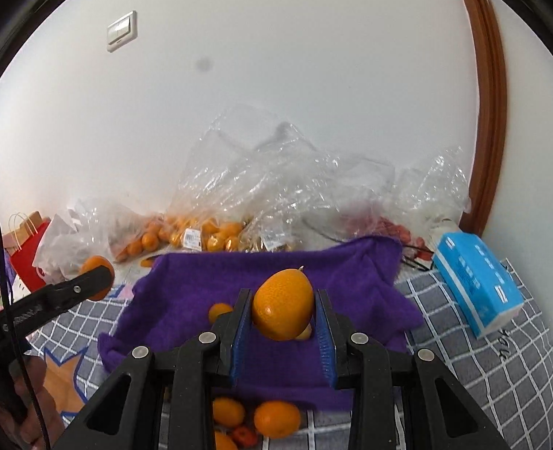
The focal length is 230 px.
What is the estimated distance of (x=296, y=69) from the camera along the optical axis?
1.132 feet

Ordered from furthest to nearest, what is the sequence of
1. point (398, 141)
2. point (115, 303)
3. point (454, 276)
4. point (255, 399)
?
point (398, 141) → point (115, 303) → point (454, 276) → point (255, 399)

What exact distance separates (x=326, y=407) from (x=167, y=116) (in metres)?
0.540

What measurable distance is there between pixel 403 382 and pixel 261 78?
454 millimetres

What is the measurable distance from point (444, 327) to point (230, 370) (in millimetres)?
271

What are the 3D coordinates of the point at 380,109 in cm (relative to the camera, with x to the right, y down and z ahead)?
(19.9, -22.8, 36.4)

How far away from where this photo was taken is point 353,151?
41.0 centimetres

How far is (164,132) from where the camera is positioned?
413 millimetres

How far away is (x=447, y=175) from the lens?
0.315m

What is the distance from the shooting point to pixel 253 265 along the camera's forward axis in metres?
0.336

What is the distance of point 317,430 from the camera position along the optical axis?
0.140m

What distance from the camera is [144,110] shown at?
38.9 centimetres

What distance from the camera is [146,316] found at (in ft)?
0.849

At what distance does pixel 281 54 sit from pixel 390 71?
210 millimetres

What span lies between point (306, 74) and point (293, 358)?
44.6 centimetres

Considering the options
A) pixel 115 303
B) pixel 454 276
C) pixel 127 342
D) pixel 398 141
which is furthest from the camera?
pixel 398 141

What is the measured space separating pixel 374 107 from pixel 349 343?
0.431 m

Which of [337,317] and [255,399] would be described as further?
[255,399]

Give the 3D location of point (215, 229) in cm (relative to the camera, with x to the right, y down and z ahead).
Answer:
(-11.3, 0.7, 40.4)

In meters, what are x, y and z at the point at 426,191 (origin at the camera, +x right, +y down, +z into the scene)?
(0.276, -0.066, 0.347)

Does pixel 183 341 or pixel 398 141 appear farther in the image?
pixel 398 141

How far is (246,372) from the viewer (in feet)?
0.657

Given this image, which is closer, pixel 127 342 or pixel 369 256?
pixel 127 342
